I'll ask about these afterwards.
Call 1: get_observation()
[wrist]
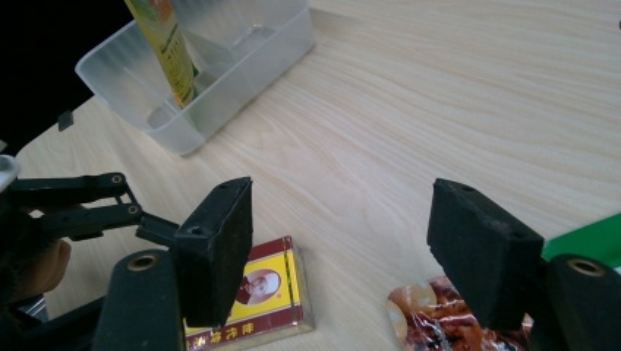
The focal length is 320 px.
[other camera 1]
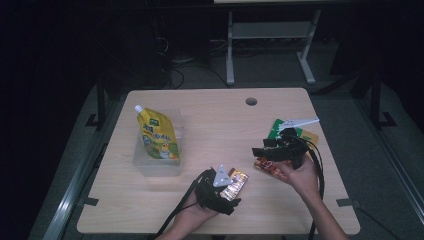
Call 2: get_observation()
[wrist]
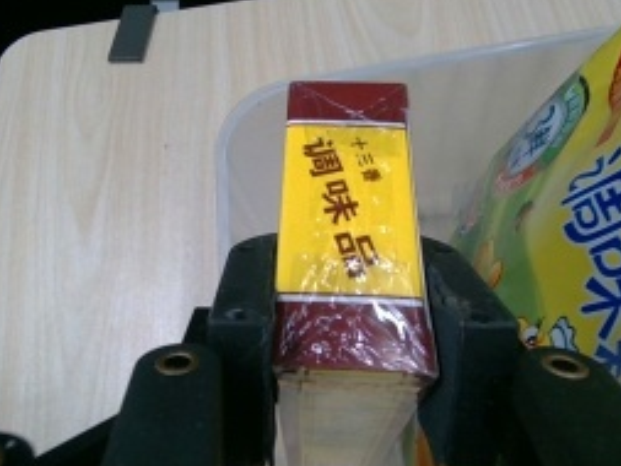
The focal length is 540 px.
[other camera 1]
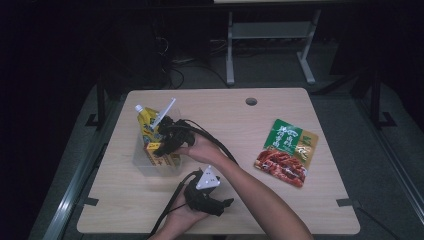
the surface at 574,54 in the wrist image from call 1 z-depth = 26.1 centimeters
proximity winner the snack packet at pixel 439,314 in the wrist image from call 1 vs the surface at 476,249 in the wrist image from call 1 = The surface at 476,249 in the wrist image from call 1
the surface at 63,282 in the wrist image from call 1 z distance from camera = 29.2 centimeters
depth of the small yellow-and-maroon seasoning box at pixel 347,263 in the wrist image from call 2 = 8.6 centimeters
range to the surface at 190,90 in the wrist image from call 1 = 33.0 centimeters
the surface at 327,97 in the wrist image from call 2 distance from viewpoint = 10.9 centimeters
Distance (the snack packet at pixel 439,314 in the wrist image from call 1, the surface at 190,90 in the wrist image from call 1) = 30.0 centimeters
